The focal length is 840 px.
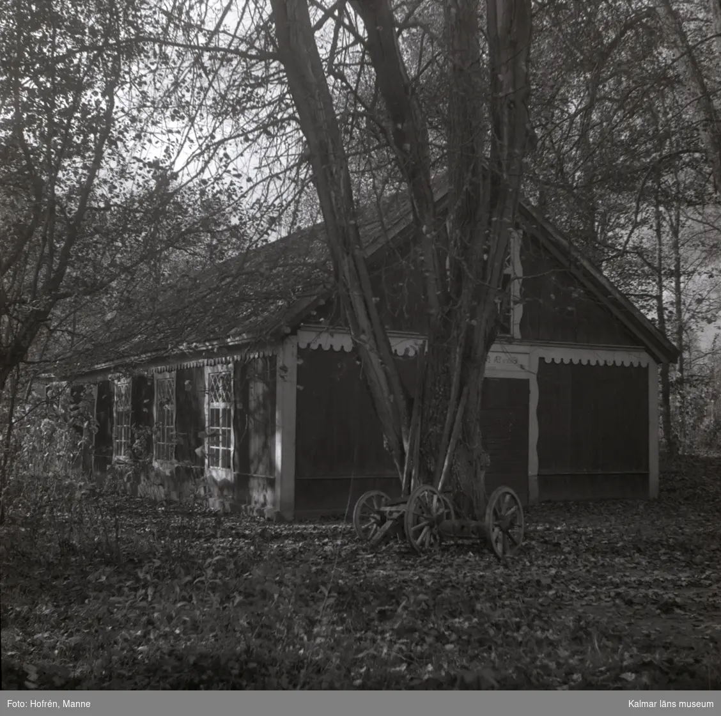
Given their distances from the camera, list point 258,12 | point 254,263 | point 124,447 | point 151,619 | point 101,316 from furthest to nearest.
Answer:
point 124,447 → point 101,316 → point 254,263 → point 258,12 → point 151,619

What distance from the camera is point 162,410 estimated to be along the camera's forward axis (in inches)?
725

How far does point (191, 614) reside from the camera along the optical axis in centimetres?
671

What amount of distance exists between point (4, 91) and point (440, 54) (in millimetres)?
5477

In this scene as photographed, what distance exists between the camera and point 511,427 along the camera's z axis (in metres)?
16.8

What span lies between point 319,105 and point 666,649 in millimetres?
6960

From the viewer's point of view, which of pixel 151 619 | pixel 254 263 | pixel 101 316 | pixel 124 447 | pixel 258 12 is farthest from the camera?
pixel 124 447

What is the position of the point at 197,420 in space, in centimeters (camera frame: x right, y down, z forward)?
(-327, 127, 1683)

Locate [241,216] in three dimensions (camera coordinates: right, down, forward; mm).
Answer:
(-1657, -1968, 11633)

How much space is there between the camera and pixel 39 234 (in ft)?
44.2

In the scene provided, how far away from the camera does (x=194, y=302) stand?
35.3ft

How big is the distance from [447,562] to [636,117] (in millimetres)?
10022

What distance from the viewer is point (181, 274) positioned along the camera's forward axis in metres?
11.8

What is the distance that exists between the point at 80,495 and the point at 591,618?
6.47 metres

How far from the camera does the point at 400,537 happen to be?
32.8 ft

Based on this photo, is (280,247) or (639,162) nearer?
(280,247)

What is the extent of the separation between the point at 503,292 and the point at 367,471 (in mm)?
5702

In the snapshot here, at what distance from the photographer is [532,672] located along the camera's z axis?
5.44m

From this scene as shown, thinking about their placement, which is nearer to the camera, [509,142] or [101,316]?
[509,142]

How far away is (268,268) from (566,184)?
3.85 metres

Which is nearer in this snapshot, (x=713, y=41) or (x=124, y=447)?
(x=713, y=41)

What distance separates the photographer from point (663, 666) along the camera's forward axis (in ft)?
18.4

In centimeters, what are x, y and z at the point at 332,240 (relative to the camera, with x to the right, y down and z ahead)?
(-34, -142, 1013)
